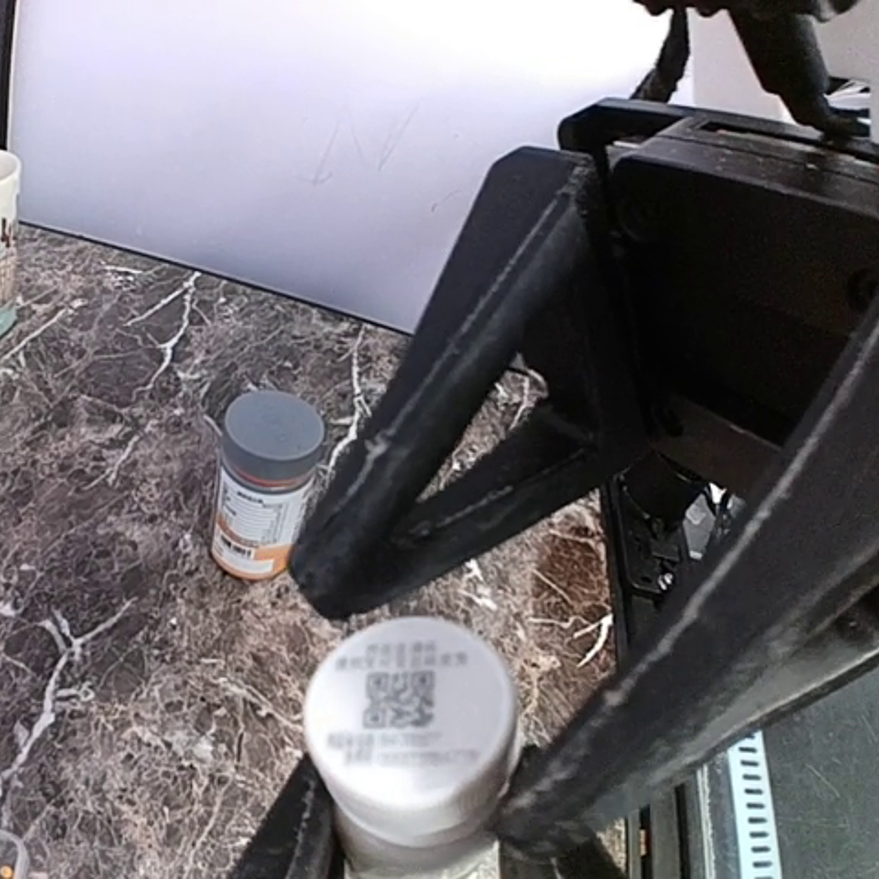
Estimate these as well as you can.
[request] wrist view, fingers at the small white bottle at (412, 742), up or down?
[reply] up
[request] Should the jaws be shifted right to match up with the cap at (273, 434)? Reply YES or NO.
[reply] NO
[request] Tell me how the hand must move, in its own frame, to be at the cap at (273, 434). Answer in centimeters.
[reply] 7.0 cm left, 3.3 cm down and 21.7 cm forward
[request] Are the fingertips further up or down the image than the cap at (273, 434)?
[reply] down
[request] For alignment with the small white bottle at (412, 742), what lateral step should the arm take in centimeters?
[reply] 0.2 cm left
